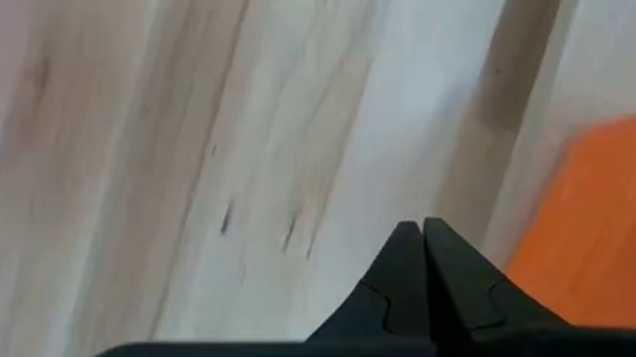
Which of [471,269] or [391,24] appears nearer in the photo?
[471,269]

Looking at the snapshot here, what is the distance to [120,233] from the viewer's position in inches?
8.11

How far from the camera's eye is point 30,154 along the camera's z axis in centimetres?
20.2

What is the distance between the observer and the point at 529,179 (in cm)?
15.9

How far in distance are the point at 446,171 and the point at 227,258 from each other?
99 mm

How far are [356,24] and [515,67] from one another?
6.8 cm

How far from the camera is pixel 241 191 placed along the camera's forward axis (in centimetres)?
20.2

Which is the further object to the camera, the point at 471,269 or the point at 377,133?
the point at 377,133

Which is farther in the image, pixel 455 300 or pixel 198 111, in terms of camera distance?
pixel 198 111

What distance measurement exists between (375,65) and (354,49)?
0.011 m

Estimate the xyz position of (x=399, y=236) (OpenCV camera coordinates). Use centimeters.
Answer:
(1.6, 1.1, 9.4)

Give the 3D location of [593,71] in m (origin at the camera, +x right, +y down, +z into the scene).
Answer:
(0.092, -0.035, 0.149)

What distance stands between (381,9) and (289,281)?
0.119m

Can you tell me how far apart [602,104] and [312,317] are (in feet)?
0.468

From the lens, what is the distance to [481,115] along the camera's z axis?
7.60 inches

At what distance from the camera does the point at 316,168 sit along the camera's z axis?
199 millimetres

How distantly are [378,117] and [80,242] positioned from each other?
133 mm

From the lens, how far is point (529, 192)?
0.160m

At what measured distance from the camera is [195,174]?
0.660 ft

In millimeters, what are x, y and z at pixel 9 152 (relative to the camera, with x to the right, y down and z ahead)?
(-122, -11, 202)

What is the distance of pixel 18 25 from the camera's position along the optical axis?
19.3cm
